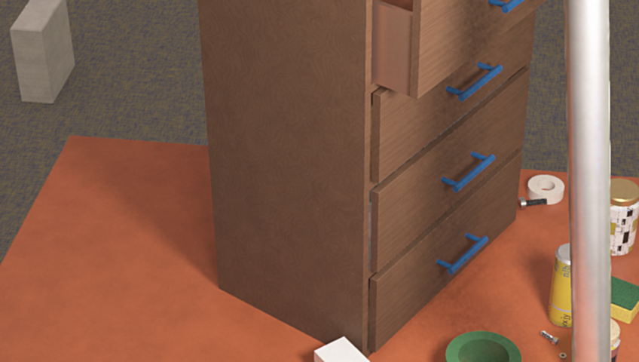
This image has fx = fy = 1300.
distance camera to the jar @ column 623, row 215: 2.13 m
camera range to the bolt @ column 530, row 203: 2.29 m
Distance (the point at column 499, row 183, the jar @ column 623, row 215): 0.21 m
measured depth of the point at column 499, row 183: 2.13 m
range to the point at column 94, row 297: 2.11 m
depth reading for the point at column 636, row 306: 2.05 m
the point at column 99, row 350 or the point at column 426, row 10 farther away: The point at column 99, row 350
